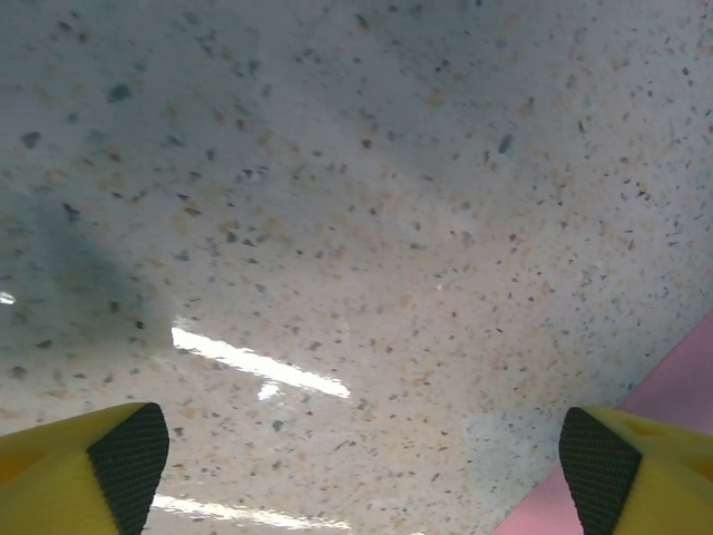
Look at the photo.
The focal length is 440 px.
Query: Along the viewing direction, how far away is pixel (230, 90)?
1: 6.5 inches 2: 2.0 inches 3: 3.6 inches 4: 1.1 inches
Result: 3
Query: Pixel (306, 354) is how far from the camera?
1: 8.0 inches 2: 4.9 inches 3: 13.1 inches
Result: 2
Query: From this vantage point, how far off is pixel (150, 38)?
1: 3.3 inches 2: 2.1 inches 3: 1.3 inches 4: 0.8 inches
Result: 1
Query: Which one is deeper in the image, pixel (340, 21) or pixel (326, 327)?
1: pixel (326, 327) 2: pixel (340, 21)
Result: 1
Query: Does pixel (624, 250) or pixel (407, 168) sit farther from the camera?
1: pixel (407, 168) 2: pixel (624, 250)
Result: 2
